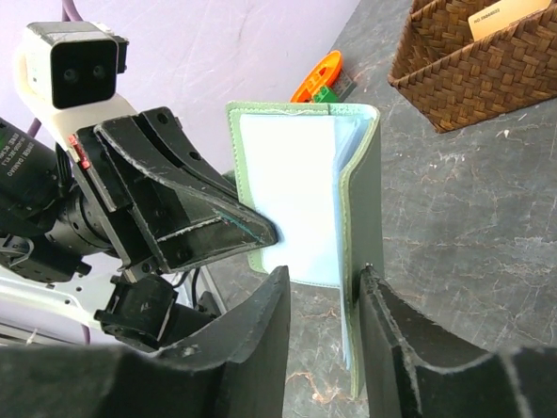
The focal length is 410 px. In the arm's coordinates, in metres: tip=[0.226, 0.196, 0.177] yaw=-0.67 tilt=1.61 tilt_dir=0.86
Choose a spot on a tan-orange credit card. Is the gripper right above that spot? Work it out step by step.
Tan-orange credit card: pixel (482, 18)
Going straight down, the gripper lands at: (534, 389)
Gap right in the picture ≈ 0.081 m, ignoring height (the point only appears left of the landing spot because of the viewpoint)
Gap up in the picture ≈ 0.304 m
Picture right, in the arm's axes = (cos(yaw), sin(yaw)) = (cos(-0.67), sin(-0.67)) = (0.784, -0.621)
Picture up, in the arm's axes = (-sin(yaw), cos(yaw)) = (0.621, 0.784)
Move = gap right × picture right + gap up × picture up = 0.081 × (0.784, -0.621) + 0.304 × (0.621, 0.784) = (0.252, 0.188) m
Goal = tip + move = (0.226, 0.196) + (0.252, 0.188) = (0.478, 0.384) m
Distance to move = √(0.252² + 0.188²) = 0.314 m
Lined up (within 0.02 m)? 0.314 ≥ 0.02, so no
